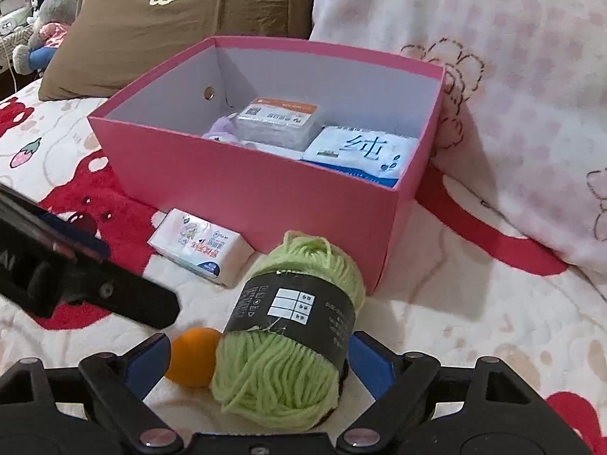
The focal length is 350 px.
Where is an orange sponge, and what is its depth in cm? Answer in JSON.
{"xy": [191, 349], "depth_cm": 20.7}
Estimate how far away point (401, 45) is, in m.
0.281
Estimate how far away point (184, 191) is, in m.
0.277
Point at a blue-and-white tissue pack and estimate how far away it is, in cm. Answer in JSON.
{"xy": [374, 156], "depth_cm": 30.9}
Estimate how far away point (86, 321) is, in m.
0.261
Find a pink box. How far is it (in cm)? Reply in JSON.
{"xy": [230, 185], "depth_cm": 23.5}
